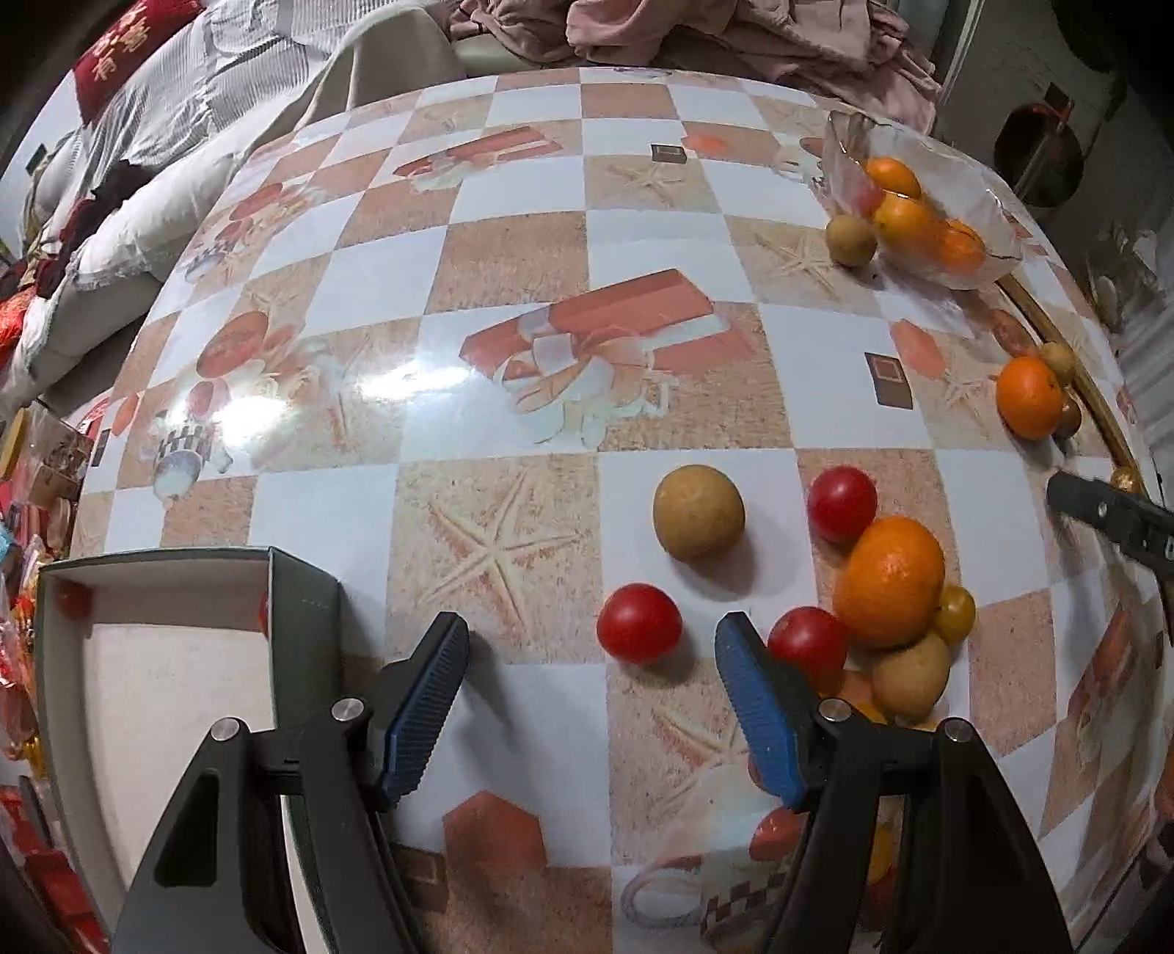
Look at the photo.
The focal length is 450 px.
narrower than 5 cm, the small round red tomato located at 637,627? (yes/no) Answer: Yes.
Depth to the small round red tomato located at 637,627, please. Answer: The depth of the small round red tomato located at 637,627 is 10.7 cm.
